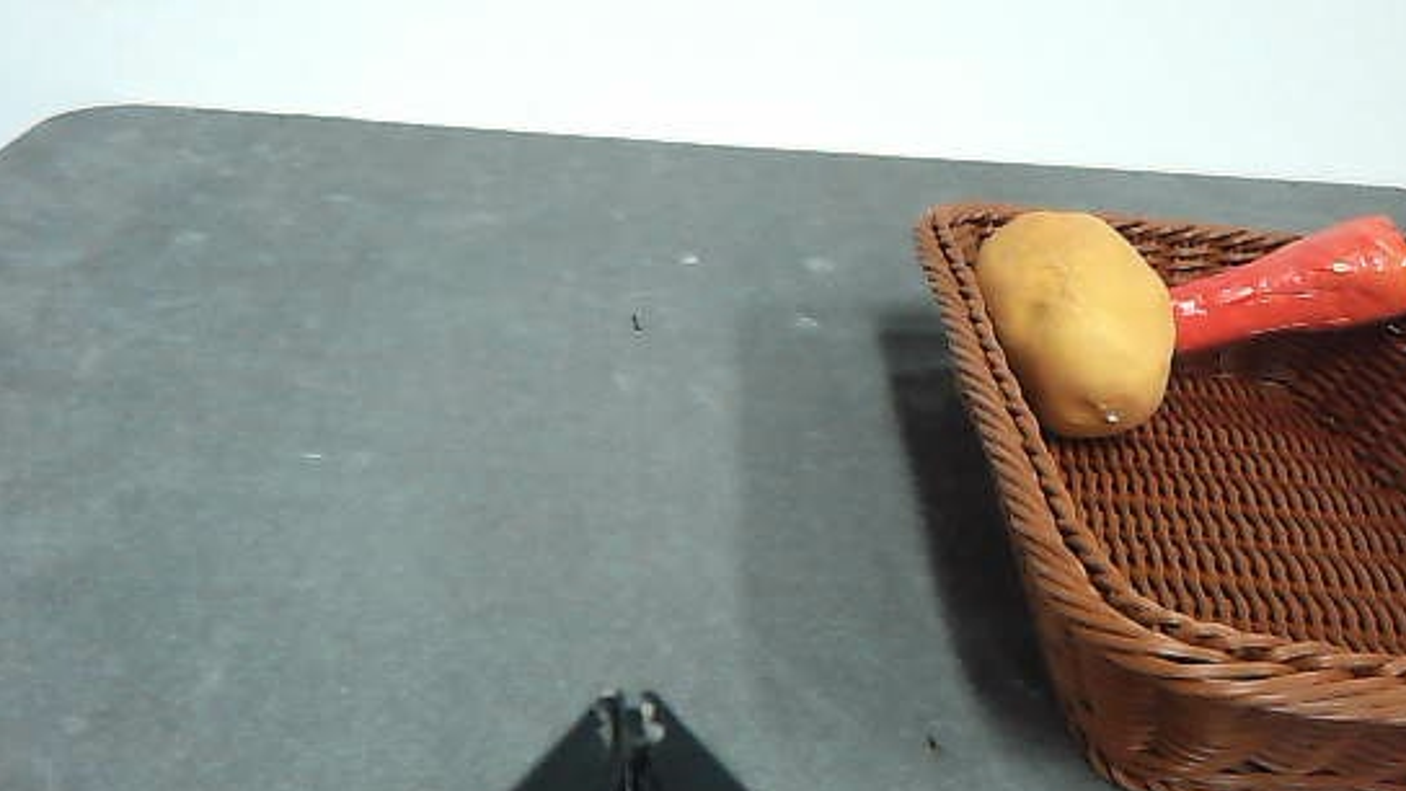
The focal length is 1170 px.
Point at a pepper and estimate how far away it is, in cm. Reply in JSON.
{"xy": [1353, 272], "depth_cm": 42.1}
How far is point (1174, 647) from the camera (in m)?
0.24
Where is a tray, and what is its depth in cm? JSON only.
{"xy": [1226, 559], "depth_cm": 36.0}
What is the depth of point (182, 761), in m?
0.27
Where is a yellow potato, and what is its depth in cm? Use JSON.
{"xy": [1079, 306], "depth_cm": 37.4}
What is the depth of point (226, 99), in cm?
69.0
